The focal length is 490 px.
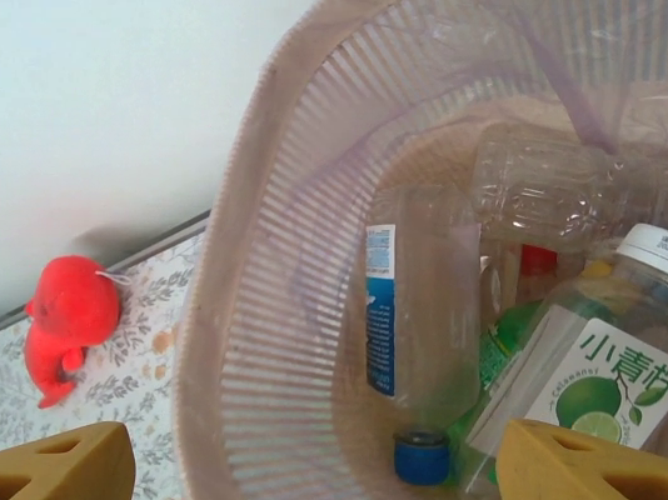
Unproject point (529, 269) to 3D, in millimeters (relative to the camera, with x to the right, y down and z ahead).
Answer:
(121, 12, 309)

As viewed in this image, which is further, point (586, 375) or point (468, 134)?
point (468, 134)

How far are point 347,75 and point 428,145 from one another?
7.7 cm

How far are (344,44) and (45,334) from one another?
0.59m

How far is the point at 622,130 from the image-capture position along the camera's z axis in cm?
26.9

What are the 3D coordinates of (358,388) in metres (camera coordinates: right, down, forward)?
(0.013, 0.076, 0.270)

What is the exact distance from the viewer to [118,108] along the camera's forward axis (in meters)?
0.50

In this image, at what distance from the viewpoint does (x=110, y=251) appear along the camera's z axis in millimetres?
751

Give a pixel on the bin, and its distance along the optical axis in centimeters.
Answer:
(249, 343), 21.2 centimeters

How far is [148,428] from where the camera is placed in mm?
588

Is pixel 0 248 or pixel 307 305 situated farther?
pixel 0 248

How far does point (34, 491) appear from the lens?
0.208ft

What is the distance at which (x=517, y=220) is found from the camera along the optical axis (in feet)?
0.93

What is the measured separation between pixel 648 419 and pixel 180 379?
0.20 meters

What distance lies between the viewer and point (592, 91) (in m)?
0.25

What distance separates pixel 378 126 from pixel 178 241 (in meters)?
0.47

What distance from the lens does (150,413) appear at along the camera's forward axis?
593 mm
